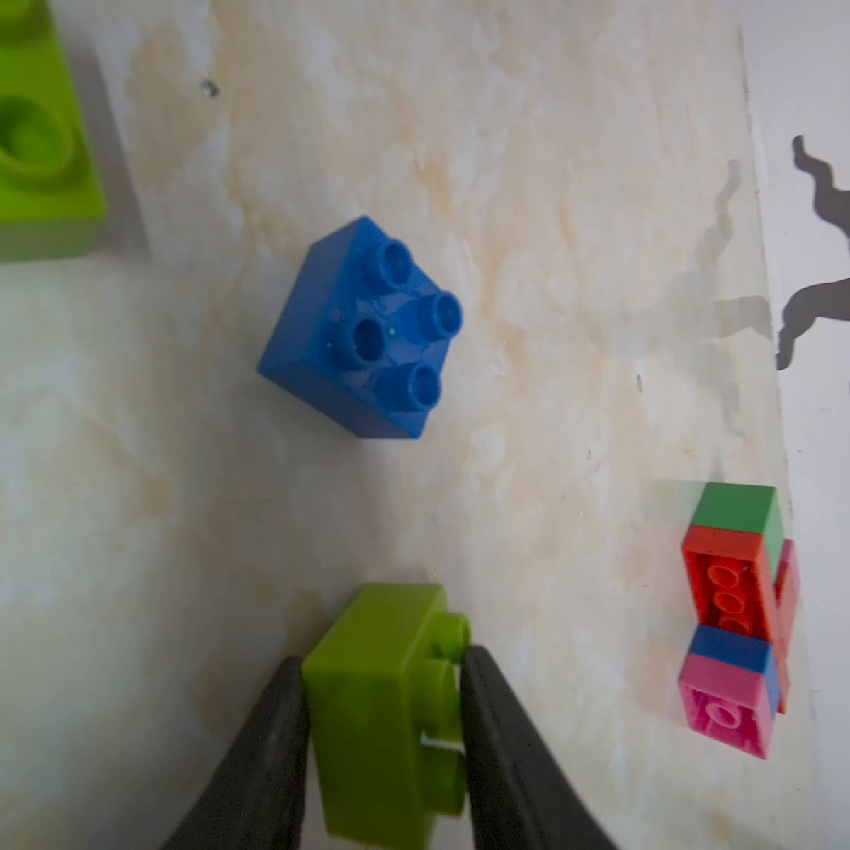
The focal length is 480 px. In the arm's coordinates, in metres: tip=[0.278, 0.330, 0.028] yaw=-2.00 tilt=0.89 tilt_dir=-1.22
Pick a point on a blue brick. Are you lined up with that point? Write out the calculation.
Blue brick: pixel (362, 331)
Where the gripper would land, going straight down: (387, 680)
Gap right in the picture ≈ -0.011 m
Gap up in the picture ≈ 0.063 m
Picture right, in the arm's axes = (cos(yaw), sin(yaw)) = (cos(-2.00), sin(-2.00)) = (-0.416, -0.909)
Picture up, in the arm's axes = (-sin(yaw), cos(yaw)) = (0.909, -0.416)
Move = gap right × picture right + gap up × picture up = -0.011 × (-0.416, -0.909) + 0.063 × (0.909, -0.416) = (0.062, -0.016) m
New position = tip + move = (0.278, 0.330) + (0.062, -0.016) = (0.340, 0.314) m
Distance to move = √(0.062² + (-0.016)²) = 0.064 m
Lined up (within 0.02 m)? 0.064 ≥ 0.02, so no
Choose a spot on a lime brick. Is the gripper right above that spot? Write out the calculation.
Lime brick: pixel (383, 700)
Where the gripper would land, going straight down: (387, 680)
Gap right in the picture ≈ -0.010 m
Gap up in the picture ≈ 0.003 m
Picture right, in the arm's axes = (cos(yaw), sin(yaw)) = (cos(-2.00), sin(-2.00)) = (-0.416, -0.909)
Picture up, in the arm's axes = (-sin(yaw), cos(yaw)) = (0.909, -0.416)
Move = gap right × picture right + gap up × picture up = -0.010 × (-0.416, -0.909) + 0.003 × (0.909, -0.416) = (0.007, 0.008) m
New position = tip + move = (0.278, 0.330) + (0.007, 0.008) = (0.285, 0.338) m
Distance to move = √(0.007² + 0.008²) = 0.011 m
Lined up (within 0.02 m)? 0.011 < 0.02, so yes
